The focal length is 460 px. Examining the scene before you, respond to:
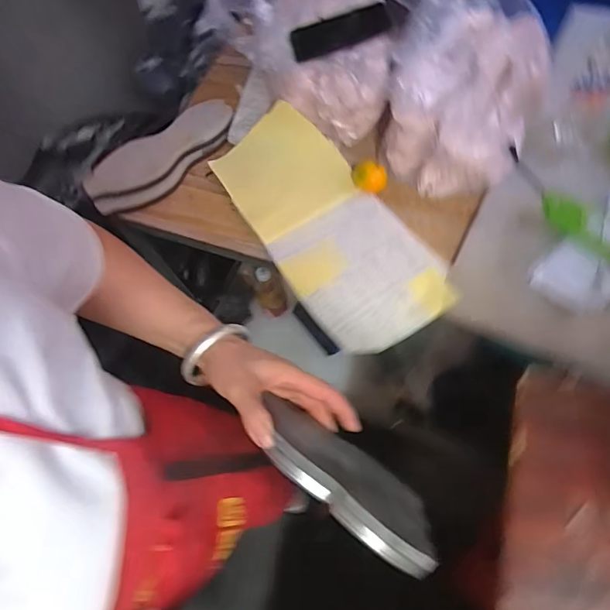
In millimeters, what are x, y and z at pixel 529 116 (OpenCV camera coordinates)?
(328, -276, 671)

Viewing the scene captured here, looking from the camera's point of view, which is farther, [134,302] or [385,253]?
[385,253]

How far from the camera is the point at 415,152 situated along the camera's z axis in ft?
2.41

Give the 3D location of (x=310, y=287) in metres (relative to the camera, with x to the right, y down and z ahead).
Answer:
(0.009, -0.027, 0.703)

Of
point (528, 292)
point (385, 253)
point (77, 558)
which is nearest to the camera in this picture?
point (77, 558)

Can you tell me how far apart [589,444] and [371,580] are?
949 mm

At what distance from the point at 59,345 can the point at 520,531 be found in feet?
1.23

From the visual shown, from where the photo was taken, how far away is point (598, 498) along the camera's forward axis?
1.216 ft

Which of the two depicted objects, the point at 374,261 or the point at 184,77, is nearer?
the point at 374,261

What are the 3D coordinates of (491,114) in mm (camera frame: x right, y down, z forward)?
(272, -277, 667)

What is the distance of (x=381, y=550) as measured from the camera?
35.4 centimetres

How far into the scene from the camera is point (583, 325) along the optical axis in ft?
2.04

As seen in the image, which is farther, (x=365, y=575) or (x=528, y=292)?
(x=365, y=575)

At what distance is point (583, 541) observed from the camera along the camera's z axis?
362mm

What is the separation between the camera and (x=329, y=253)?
27.84 inches

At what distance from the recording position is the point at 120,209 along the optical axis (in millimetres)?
804

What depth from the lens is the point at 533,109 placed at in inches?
26.14

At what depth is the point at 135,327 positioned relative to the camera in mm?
428

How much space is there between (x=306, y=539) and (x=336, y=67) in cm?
109.3

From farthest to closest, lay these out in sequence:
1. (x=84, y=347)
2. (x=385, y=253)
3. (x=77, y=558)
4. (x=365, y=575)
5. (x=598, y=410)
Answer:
(x=365, y=575)
(x=385, y=253)
(x=598, y=410)
(x=84, y=347)
(x=77, y=558)

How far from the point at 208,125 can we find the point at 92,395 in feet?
2.16

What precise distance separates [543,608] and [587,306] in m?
0.41

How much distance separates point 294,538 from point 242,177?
922 mm
